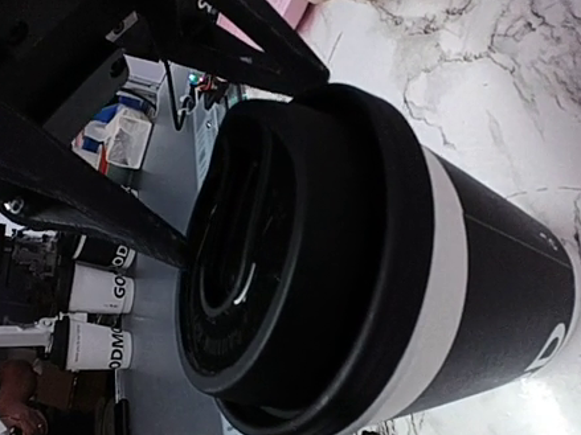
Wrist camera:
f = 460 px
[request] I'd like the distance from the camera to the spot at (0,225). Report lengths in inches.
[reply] Approximately 121.1in
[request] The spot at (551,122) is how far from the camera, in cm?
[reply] Approximately 16.8cm
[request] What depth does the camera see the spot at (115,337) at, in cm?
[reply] Approximately 65.9cm
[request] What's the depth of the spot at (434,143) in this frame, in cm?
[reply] Approximately 22.6cm
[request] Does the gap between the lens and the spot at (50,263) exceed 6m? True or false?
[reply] False
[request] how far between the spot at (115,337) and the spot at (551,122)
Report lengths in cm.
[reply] Approximately 66.2cm
